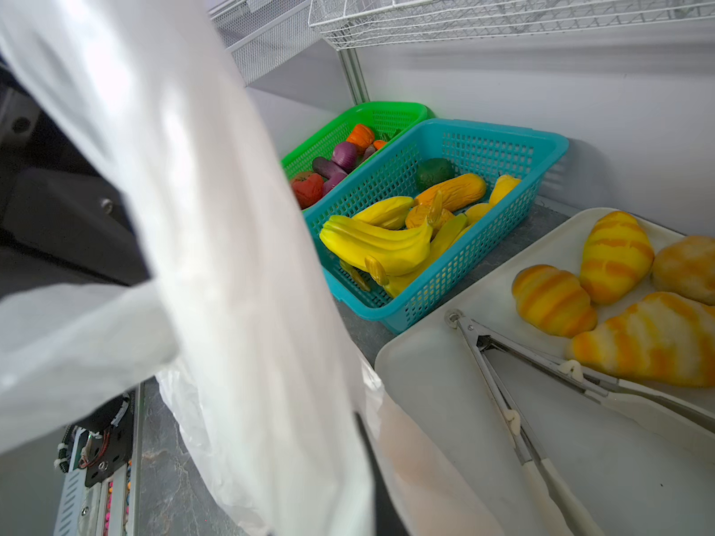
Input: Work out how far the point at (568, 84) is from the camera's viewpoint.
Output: 15.6 in or so.
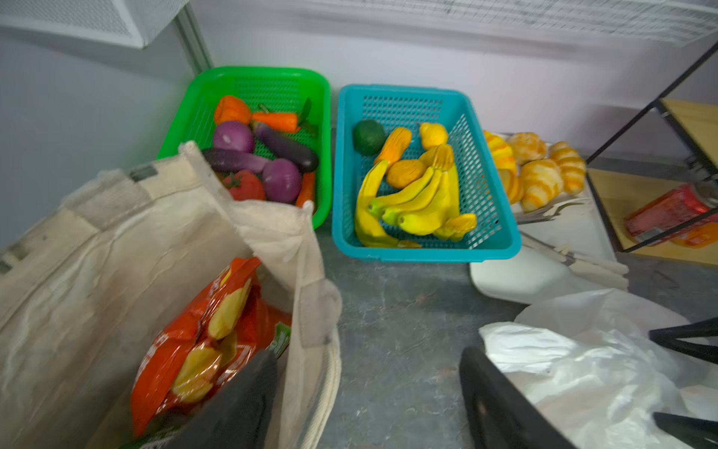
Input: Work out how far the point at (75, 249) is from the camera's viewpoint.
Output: 7.0 in or so.
